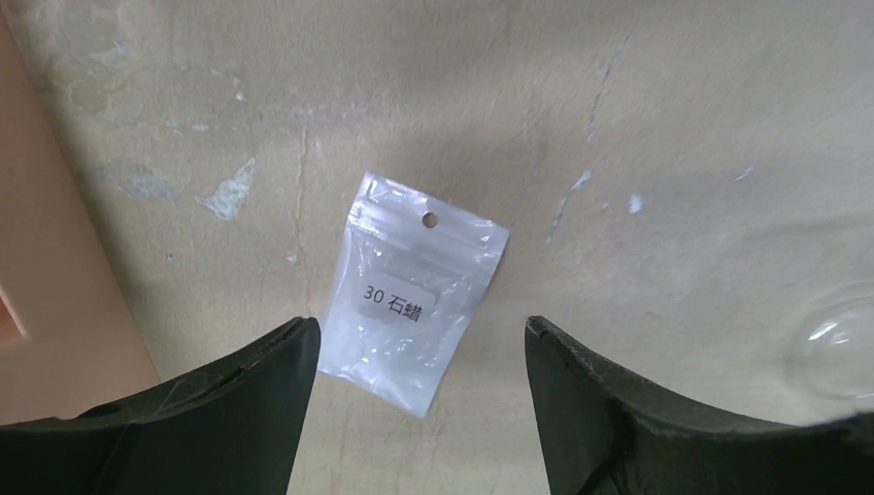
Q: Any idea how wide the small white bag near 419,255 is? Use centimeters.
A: 5.8 centimeters
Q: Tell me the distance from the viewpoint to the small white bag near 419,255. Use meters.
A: 0.176 meters
